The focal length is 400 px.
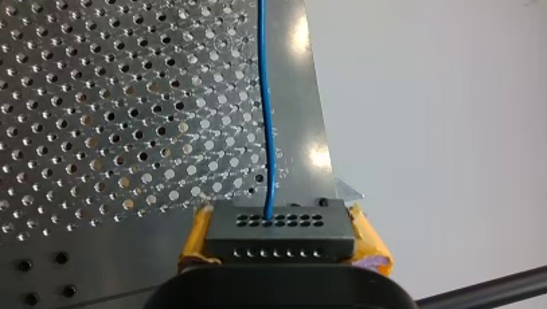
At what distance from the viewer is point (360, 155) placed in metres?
0.431

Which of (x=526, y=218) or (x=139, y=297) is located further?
(x=526, y=218)

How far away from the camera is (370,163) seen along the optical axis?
43.3 centimetres

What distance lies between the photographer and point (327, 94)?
1.376ft

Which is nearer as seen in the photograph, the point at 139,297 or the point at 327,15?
the point at 139,297

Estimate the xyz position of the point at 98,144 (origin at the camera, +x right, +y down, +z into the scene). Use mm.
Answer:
(-153, -9, 356)

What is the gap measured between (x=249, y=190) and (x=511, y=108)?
31.5 cm

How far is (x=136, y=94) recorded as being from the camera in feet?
1.183

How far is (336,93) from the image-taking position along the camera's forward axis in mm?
421

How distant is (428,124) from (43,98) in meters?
0.376

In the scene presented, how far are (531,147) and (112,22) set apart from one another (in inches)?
18.22

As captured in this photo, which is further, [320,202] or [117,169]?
[320,202]

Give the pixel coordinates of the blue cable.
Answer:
[265, 113]

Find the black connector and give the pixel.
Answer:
[280, 230]

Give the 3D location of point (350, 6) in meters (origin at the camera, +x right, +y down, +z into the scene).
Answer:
(0.078, -0.150, 0.415)

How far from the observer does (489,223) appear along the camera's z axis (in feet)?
1.510

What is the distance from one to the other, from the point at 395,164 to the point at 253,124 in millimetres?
168

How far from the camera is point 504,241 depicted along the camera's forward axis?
465 millimetres

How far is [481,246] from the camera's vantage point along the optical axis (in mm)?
460
